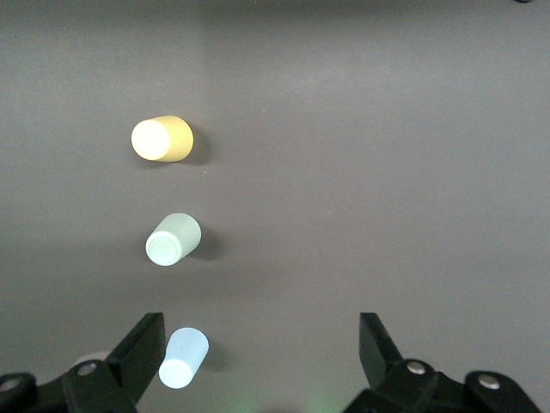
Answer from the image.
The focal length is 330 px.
The actual distance between the spot at pixel (x=415, y=91) and the yellow cup at (x=161, y=138) is close to 40 cm.
The z-distance from the camera to the yellow cup at (x=161, y=138) is 47 cm.
The z-distance from the camera to the spot at pixel (x=153, y=149) is 48 cm.
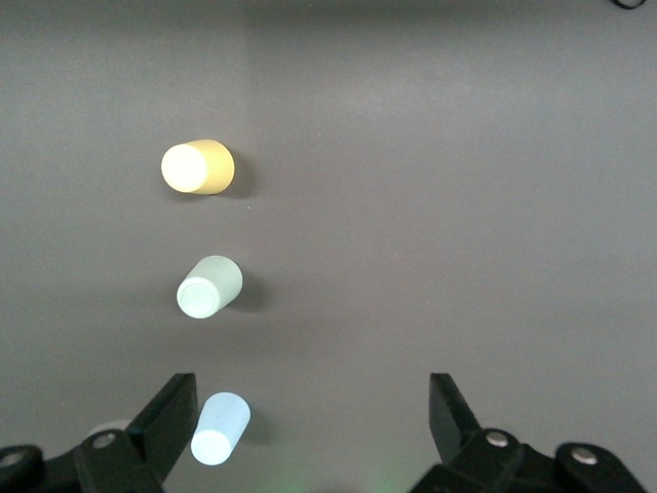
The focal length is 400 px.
The actual distance between the spot at pixel (x=556, y=97) and the light blue cup at (x=221, y=428) is close to 65 cm.
The z-distance from the camera to the light blue cup at (x=221, y=428) is 56 cm.
The z-distance from the camera to the spot at pixel (x=354, y=258) is 58 cm.
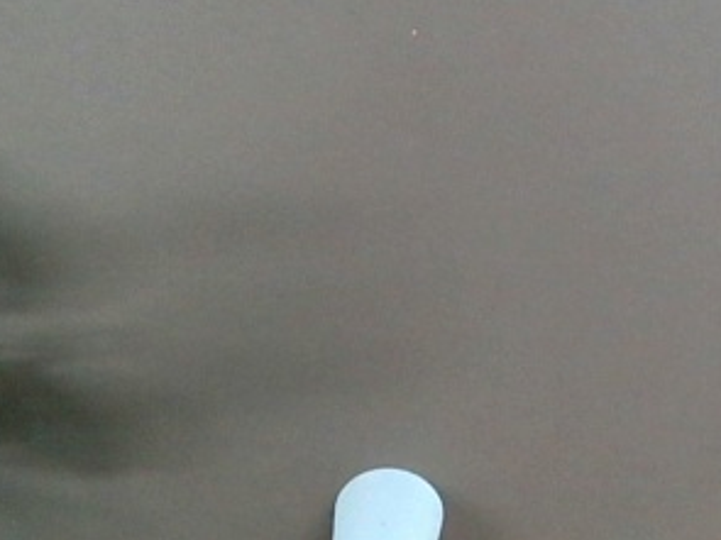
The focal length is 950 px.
The actual distance between the spot at pixel (x=248, y=526) and the spot at pixel (x=208, y=196) is close to 25 cm.
The z-distance from the camera to the spot at pixel (x=208, y=196) is 60 cm.
The z-distance from the camera to the spot at pixel (x=619, y=243) is 59 cm.
